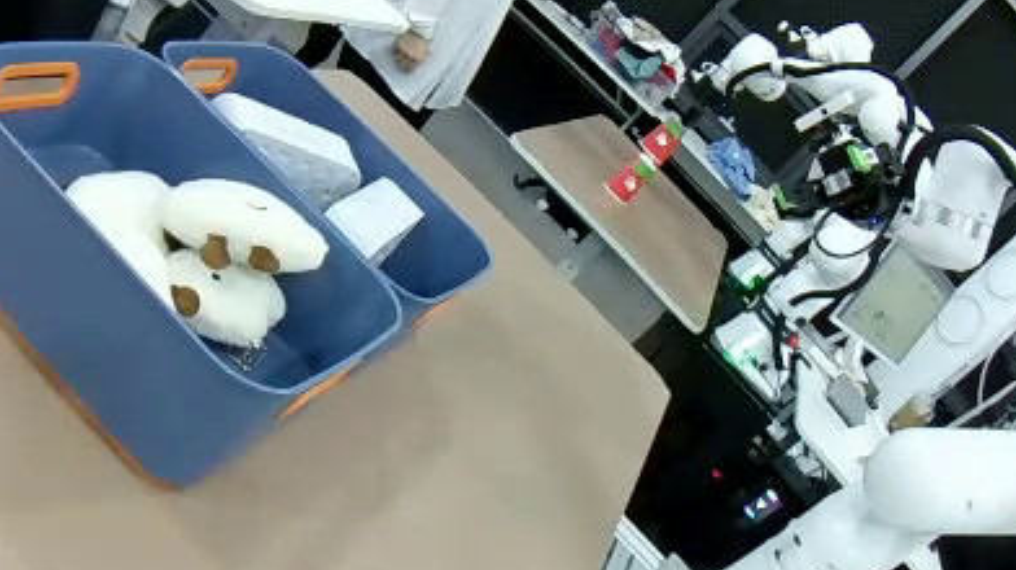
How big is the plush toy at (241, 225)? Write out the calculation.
True size ≈ 9.7 cm
Edges: (163, 218), (321, 234)
Size in pixels = sqrt((321 - 163)^2 + (234 - 218)^2) = 159 px
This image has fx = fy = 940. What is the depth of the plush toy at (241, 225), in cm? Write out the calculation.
Depth = focal length * true size / size in pixels = 940 * 9.7 / 159 = 57.3 cm
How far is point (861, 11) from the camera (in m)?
3.70
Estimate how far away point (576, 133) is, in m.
2.45
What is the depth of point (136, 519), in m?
0.46
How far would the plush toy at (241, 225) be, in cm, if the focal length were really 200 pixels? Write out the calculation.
Depth = focal length * true size / size in pixels = 200 * 9.7 / 159 = 12.2 cm
